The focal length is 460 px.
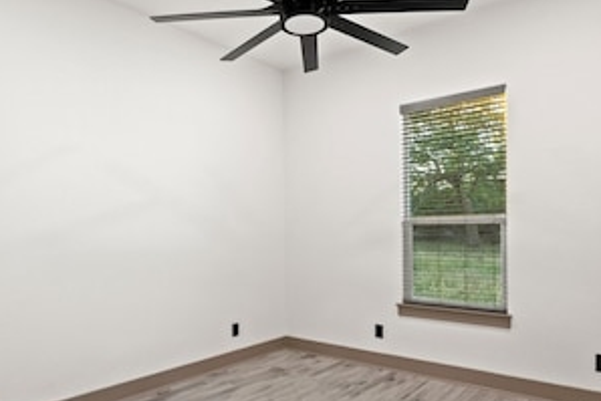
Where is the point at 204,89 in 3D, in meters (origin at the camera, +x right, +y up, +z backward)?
(-0.86, 0.95, -4.13)

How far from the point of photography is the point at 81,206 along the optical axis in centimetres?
315

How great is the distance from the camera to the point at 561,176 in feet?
10.9

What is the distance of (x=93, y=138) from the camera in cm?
326

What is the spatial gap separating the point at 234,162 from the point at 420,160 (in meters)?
1.67

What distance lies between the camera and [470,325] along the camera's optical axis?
368 centimetres

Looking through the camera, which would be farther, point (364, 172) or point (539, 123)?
point (364, 172)

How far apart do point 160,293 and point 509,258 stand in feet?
8.88

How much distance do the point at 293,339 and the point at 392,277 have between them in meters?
1.30

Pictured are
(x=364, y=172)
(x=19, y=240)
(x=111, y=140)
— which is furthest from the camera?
(x=364, y=172)

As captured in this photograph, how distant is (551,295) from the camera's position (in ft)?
10.9

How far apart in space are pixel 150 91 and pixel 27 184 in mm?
1226

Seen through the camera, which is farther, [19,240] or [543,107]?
[543,107]

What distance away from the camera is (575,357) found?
3.19 metres

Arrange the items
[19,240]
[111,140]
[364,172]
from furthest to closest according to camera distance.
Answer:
[364,172]
[111,140]
[19,240]

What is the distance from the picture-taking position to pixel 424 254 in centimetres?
405

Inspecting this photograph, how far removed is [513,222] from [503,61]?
4.00ft

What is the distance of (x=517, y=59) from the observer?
11.8 ft

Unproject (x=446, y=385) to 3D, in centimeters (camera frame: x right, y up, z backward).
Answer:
(113, -147, -359)

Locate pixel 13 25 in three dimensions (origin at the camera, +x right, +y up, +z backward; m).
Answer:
(-1.80, 1.07, -2.90)

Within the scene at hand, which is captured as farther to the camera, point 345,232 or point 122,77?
point 345,232

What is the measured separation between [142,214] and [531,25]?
10.5ft

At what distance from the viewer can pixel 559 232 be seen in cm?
332
